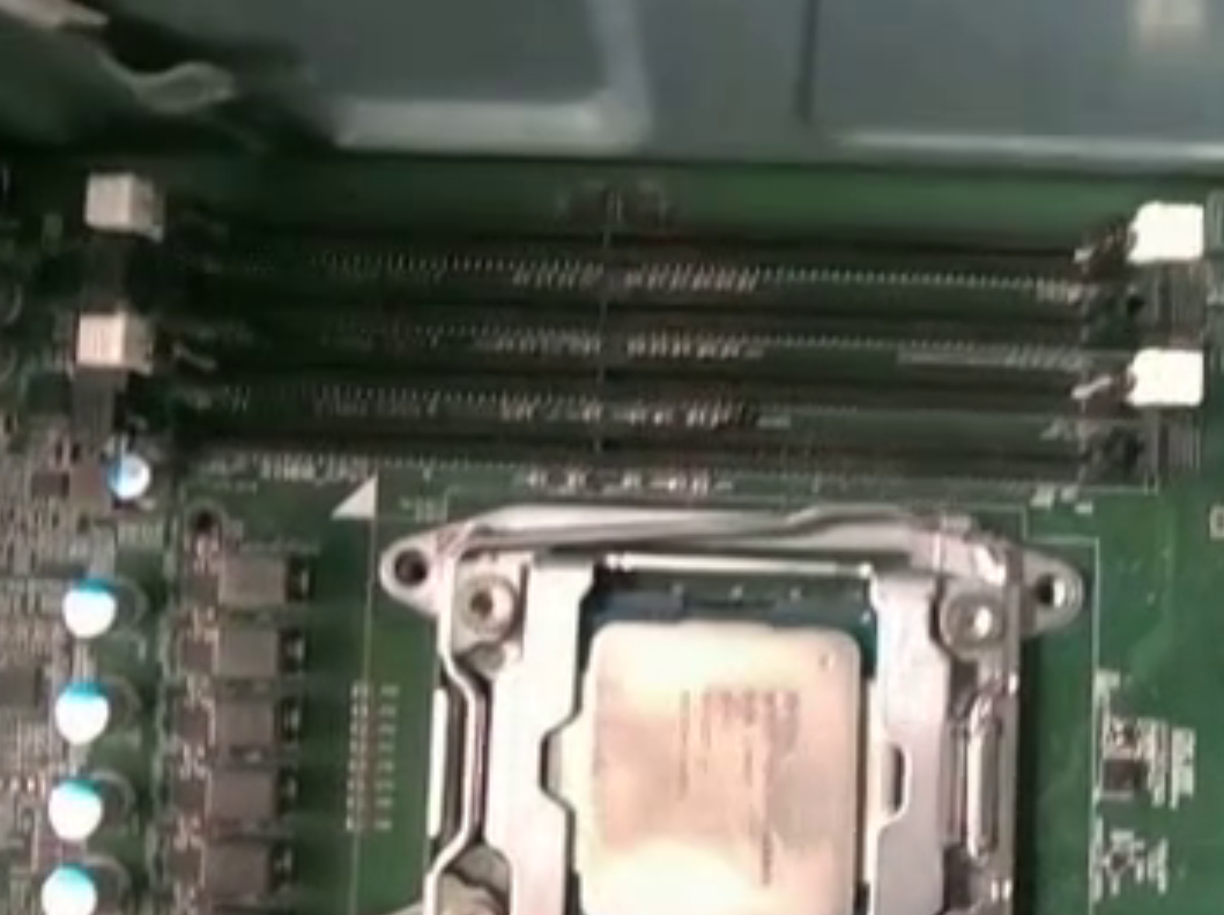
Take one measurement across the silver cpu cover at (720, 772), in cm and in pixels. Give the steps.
Physical span: about 8.3 cm
Endpoints: (432, 765), (1015, 780)
Span in pixels = sqrt((1015 - 432)^2 + (780 - 765)^2) = 583 px
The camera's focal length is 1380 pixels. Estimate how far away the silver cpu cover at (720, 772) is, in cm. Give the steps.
Depth = focal length * physical span / span in pixels = 1380 * 8.3 / 583 = 19.6 cm
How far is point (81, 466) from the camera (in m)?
0.21
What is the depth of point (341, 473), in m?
0.20
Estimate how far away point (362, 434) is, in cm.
20.5
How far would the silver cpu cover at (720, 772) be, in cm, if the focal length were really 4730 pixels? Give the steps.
Depth = focal length * physical span / span in pixels = 4730 * 8.3 / 583 = 67.3 cm
